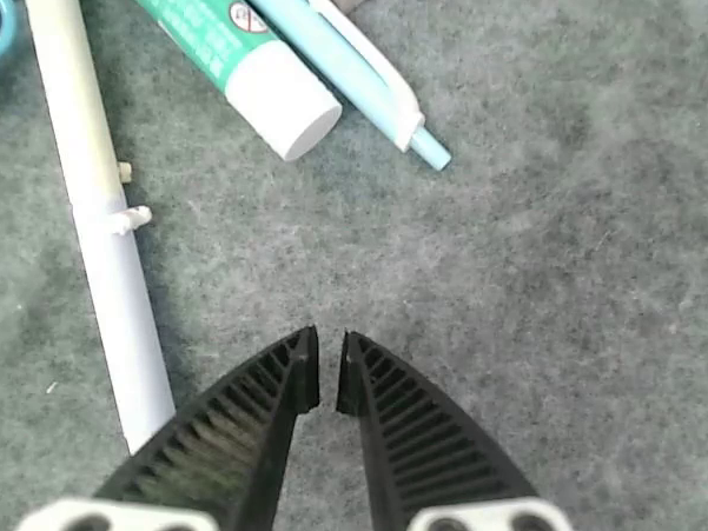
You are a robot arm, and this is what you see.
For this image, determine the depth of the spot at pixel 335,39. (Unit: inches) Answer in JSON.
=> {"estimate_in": 5.6}
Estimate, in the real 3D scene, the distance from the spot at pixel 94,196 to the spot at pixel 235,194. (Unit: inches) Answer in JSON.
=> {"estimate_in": 1.4}
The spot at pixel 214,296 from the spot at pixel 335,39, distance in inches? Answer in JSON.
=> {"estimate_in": 3.0}
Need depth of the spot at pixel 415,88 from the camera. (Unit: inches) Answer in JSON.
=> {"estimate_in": 5.8}
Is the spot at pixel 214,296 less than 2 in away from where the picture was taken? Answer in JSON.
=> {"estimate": false}
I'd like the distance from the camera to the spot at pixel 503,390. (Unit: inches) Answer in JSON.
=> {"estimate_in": 5.5}
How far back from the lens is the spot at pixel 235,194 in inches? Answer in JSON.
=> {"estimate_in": 5.6}
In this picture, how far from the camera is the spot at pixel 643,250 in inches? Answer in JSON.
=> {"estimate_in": 5.7}
